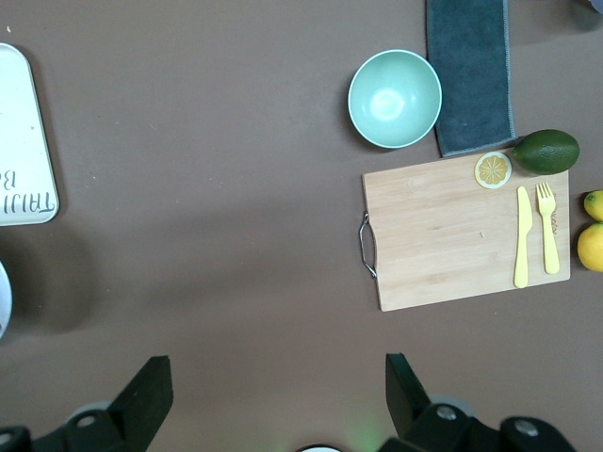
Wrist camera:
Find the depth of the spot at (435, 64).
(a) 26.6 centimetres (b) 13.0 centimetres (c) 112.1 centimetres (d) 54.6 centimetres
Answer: d
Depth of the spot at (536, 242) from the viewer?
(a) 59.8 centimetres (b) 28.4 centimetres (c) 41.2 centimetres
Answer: a
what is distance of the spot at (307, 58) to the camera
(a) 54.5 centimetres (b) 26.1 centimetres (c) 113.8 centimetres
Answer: a
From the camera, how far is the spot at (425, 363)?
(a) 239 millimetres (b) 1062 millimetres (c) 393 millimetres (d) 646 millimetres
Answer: d
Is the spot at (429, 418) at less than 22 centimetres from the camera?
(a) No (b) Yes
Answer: b
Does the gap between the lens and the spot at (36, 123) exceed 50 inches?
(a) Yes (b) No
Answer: b
